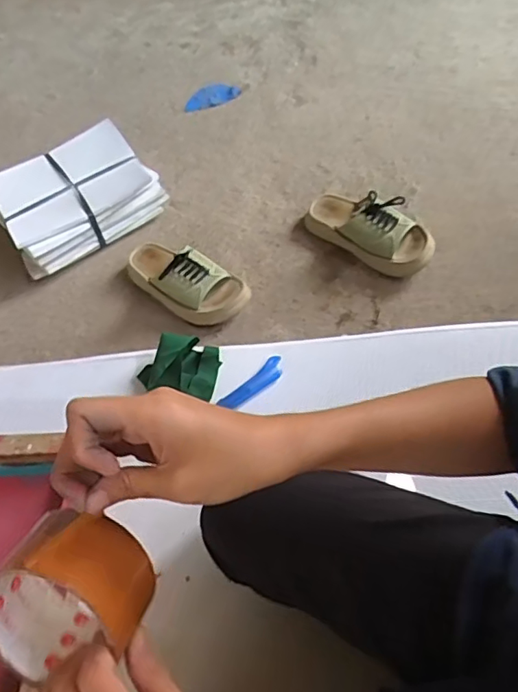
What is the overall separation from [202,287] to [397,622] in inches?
21.78

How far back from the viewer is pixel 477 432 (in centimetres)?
36.3

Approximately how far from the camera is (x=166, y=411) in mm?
280

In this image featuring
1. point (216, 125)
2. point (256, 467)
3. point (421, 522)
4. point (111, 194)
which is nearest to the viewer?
point (256, 467)

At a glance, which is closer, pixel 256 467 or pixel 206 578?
pixel 256 467

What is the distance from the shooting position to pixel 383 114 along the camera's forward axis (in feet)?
3.885

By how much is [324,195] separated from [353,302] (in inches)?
9.07

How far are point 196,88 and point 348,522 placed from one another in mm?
1123

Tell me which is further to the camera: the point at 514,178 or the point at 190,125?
the point at 190,125

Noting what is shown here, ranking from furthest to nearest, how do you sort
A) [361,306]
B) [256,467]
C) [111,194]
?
[111,194], [361,306], [256,467]

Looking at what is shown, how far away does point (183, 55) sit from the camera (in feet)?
4.615

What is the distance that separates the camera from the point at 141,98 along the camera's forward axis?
1.282 metres

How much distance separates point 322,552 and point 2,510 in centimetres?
44.6

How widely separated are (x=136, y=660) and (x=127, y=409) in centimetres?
13.5

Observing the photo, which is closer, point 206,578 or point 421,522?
point 421,522

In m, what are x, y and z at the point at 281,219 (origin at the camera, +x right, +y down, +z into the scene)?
(0.043, -0.242, 1.038)

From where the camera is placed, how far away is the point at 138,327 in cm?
91.8

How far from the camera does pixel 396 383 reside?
801mm

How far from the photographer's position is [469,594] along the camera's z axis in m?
0.489

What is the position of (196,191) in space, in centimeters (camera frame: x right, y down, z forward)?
(-12.6, -31.3, 109.4)

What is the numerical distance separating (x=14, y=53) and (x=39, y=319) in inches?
38.33

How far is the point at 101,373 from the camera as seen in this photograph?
2.689 feet

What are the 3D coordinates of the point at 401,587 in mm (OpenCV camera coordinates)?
(129, 217, 506)
